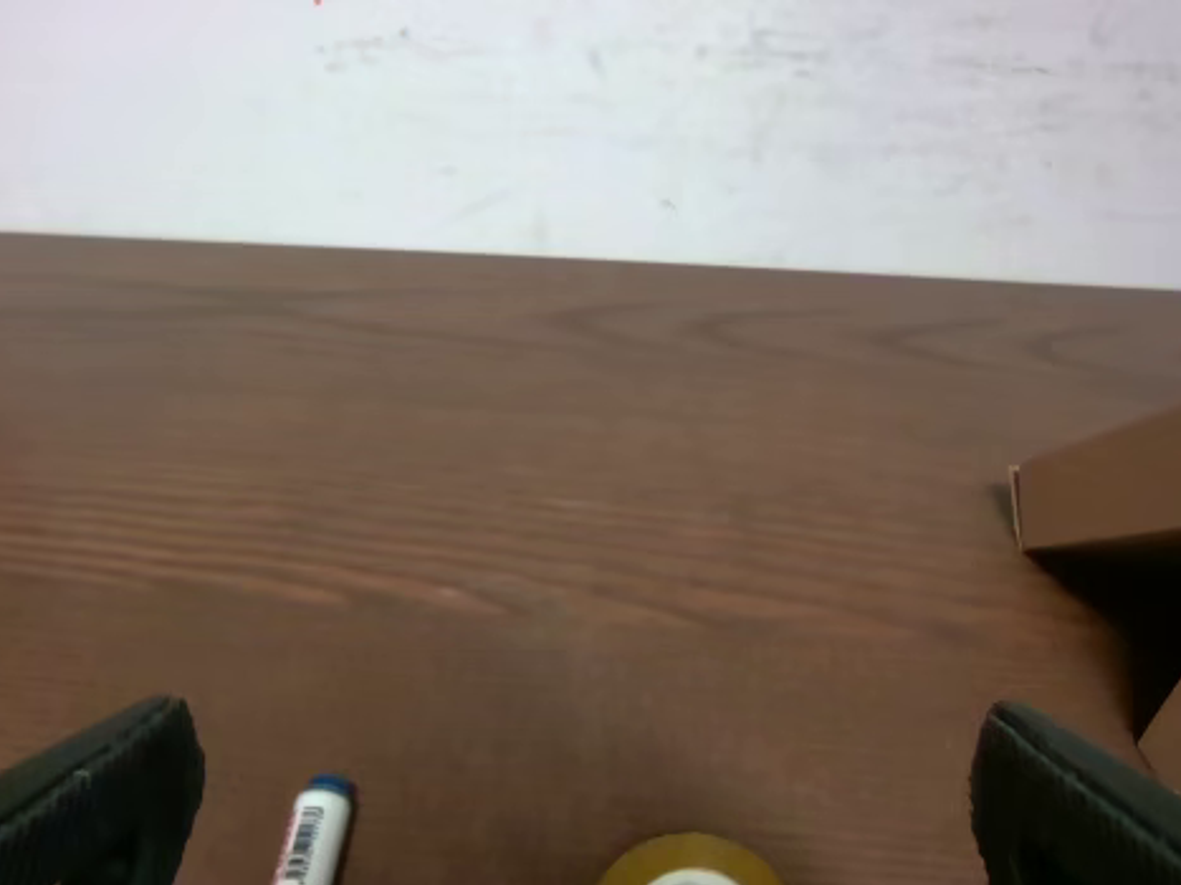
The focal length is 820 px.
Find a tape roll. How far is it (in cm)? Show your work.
Pixel: (686, 871)
Opposite edges: (608, 871), (772, 871)
Size in pixels = 772 - 608 = 164 px
Real size ~ 4.3 cm
Distance = focal length * real size / size in pixels = 820 * 4.3 / 164 = 21.5 cm
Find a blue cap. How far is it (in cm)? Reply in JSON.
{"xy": [327, 782], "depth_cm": 24.0}
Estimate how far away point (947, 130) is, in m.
0.494
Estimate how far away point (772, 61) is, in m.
0.477
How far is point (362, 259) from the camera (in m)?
0.585
